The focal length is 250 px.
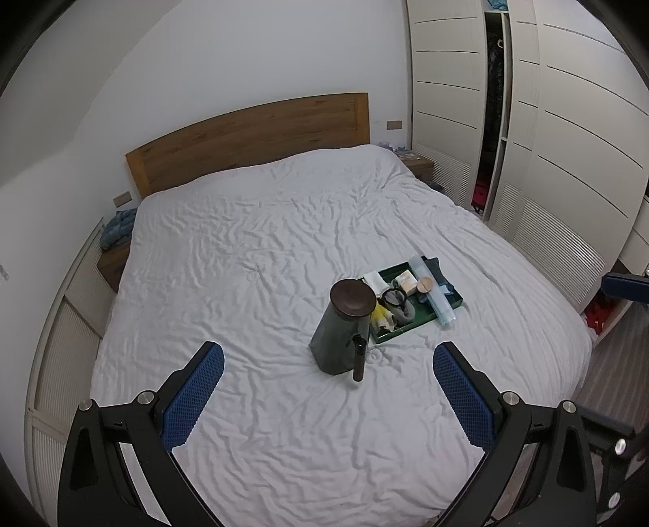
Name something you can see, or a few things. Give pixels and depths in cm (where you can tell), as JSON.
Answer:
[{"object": "wardrobe", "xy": [568, 142]}, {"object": "white bedcover", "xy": [284, 243], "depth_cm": 105.1}]

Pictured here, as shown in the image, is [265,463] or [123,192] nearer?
[265,463]

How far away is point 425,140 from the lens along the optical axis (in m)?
1.867

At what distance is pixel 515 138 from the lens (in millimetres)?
1102

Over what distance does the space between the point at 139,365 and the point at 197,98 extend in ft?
5.611

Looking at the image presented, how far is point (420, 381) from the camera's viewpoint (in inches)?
25.43

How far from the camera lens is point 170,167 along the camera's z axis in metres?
1.493

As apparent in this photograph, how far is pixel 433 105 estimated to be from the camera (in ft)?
5.282

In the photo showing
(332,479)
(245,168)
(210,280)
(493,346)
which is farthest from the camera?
(245,168)

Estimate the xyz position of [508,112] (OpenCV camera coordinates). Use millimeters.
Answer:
(1254, -1099, 1096)

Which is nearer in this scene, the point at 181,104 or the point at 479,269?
the point at 479,269

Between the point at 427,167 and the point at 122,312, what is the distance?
90.64 inches

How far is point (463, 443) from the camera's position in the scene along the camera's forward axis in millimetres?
488

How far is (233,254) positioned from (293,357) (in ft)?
1.807

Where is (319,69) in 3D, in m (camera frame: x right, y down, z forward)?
(-0.048, -1.558, 1.444)

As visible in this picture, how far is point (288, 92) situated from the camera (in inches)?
59.01

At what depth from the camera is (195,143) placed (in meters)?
1.465

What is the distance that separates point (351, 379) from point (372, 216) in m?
0.766
